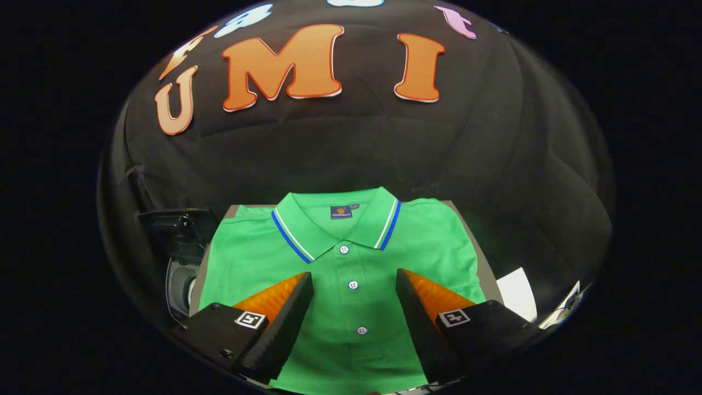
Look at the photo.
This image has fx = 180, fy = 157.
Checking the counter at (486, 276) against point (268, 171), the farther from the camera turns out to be point (268, 171).
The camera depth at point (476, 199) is 833 millimetres.
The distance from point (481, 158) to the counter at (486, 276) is 709 millimetres.
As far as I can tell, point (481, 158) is 662 millimetres from the camera.
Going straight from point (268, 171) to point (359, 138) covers 372 millimetres.
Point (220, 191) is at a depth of 636 millimetres.
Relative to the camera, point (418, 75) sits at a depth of 415 millimetres.
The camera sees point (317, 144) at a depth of 575 millimetres.
